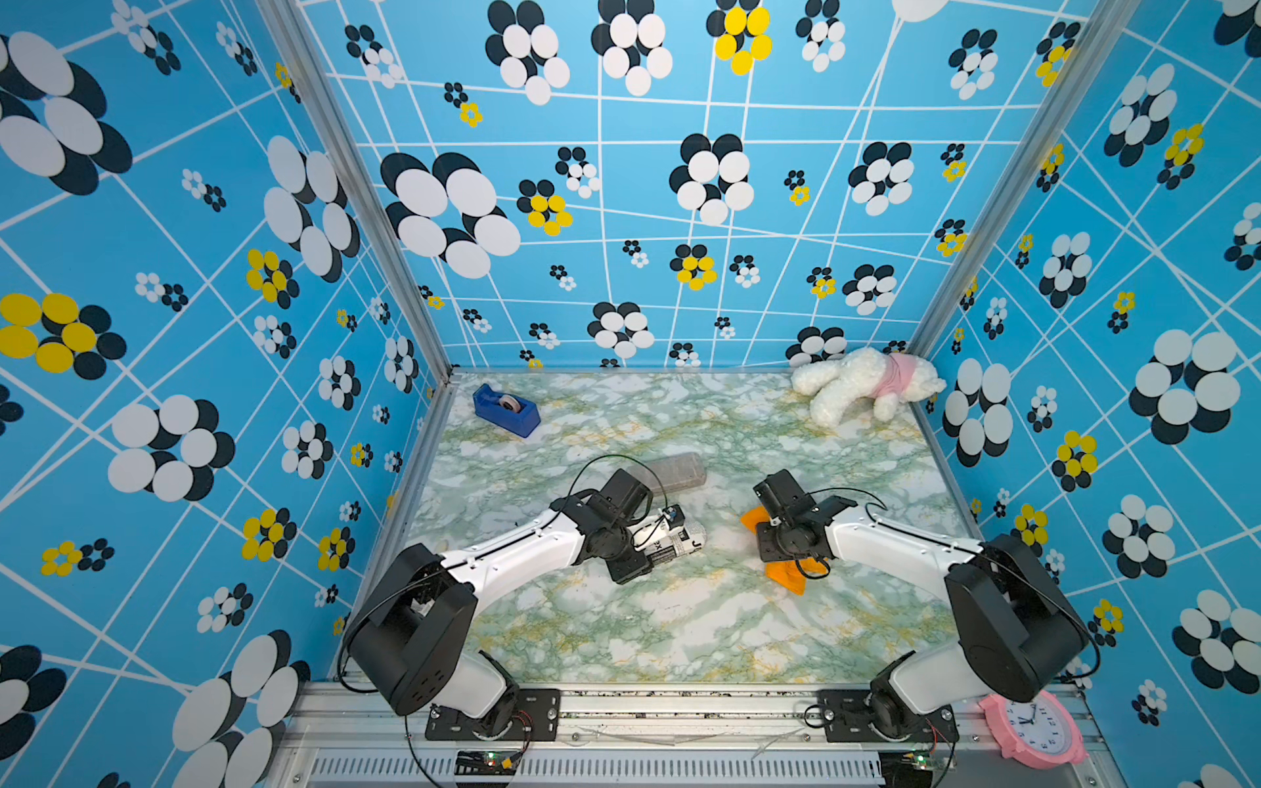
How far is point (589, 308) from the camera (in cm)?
113.8
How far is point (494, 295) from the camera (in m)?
1.10
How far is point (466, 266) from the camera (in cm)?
103.6
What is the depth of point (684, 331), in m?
1.19
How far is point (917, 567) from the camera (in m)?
0.52
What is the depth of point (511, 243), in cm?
100.6
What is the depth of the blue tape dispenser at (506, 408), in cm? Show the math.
Endpoints: (473, 392), (538, 425)
Real span: about 16.4 cm
Span in pixels = sqrt((538 - 473)^2 + (425 - 392)^2) = 73 px
Focal length: about 480 px
Depth = focal length * real span / span in pixels = 480 * 16.4 / 73 = 107.8 cm
